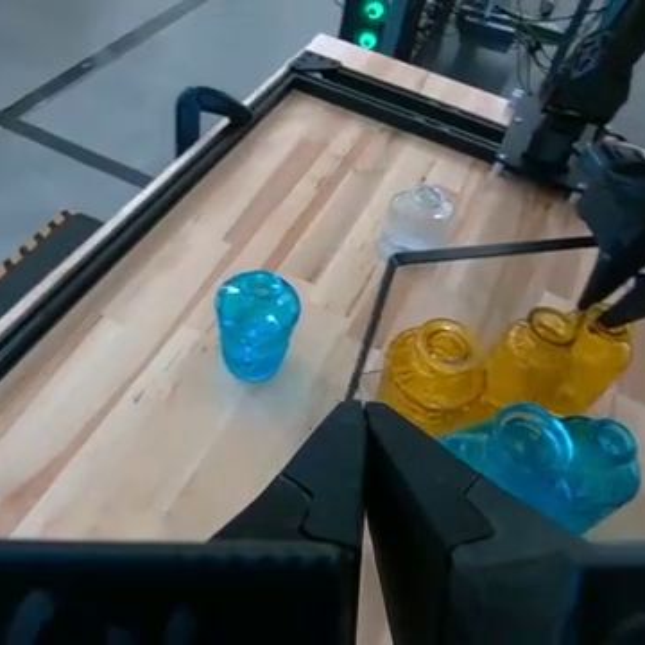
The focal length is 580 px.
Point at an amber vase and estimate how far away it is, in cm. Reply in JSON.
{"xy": [432, 382], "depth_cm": 38.7}
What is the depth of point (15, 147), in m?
2.019
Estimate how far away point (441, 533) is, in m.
0.061
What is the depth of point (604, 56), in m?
0.616
